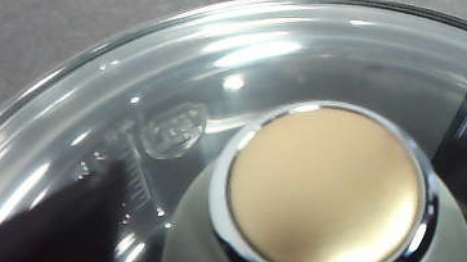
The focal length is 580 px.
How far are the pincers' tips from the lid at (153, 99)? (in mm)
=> 111 millimetres
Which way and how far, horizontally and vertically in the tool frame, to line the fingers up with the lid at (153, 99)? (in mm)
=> 60 millimetres left, then 22 millimetres down
